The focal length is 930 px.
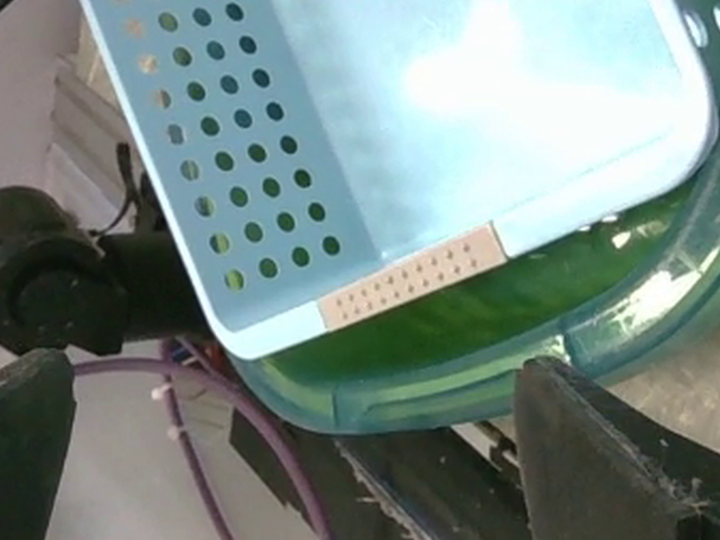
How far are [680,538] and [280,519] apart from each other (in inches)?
17.63

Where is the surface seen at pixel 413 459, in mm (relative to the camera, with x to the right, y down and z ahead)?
(23, 84, 414)

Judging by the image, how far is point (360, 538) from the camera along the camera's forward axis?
447 mm

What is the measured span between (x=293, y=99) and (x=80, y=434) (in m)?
0.47

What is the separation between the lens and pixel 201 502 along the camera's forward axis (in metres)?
0.59

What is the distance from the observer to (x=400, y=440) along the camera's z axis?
421 millimetres

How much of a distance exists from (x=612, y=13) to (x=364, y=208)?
125 mm

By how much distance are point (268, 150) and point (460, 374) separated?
14.8 centimetres

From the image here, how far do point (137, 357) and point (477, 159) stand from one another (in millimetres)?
344

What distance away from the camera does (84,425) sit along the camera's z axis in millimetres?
749

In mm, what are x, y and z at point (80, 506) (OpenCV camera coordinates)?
(-235, 199, 771)

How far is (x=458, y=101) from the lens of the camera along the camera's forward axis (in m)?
0.34

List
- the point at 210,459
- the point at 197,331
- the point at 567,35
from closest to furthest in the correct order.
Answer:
the point at 567,35, the point at 197,331, the point at 210,459

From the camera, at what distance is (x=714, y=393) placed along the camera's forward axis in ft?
0.97

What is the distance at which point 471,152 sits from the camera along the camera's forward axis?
34.2cm

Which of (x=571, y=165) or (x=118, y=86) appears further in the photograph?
(x=118, y=86)

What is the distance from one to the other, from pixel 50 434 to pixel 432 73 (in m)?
0.25

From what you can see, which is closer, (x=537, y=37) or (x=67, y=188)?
(x=537, y=37)

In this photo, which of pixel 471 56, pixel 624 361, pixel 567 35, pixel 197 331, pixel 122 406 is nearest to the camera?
pixel 624 361

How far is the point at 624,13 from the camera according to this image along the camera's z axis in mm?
295

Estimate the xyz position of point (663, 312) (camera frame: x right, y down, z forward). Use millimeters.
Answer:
(68, 9, 209)

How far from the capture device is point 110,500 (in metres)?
0.71

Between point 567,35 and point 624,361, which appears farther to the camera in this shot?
point 567,35
